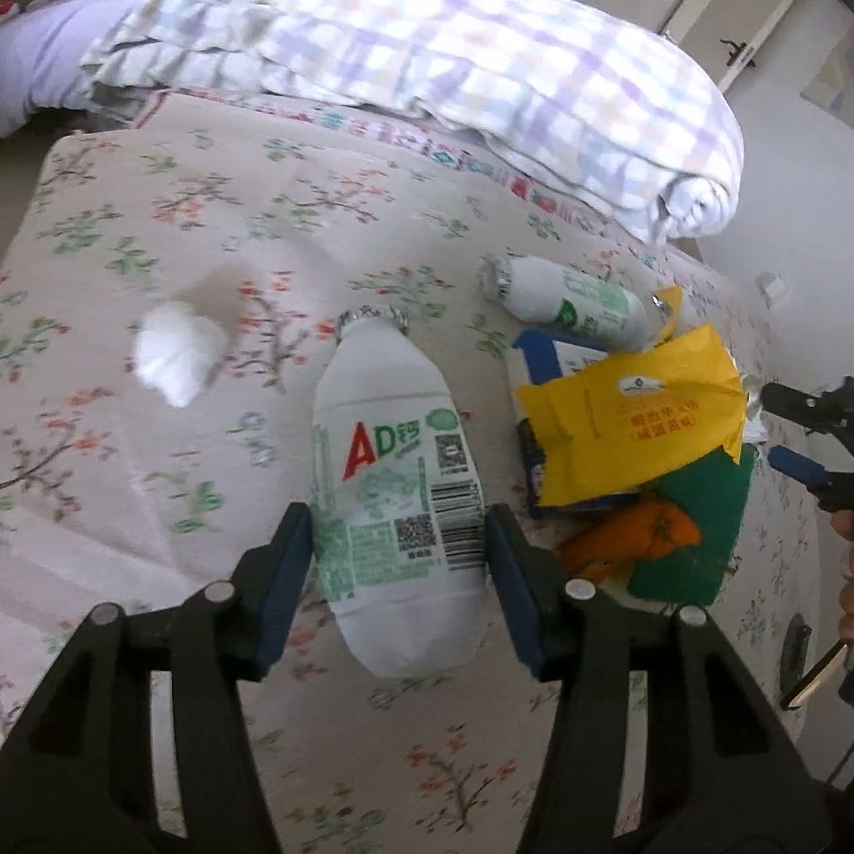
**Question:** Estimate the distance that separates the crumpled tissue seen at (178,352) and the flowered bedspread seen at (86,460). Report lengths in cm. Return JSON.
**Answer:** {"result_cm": 6.0}

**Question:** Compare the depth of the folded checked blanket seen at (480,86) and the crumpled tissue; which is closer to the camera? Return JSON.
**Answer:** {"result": "crumpled tissue"}

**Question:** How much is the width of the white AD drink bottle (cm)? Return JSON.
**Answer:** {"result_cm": 5.0}

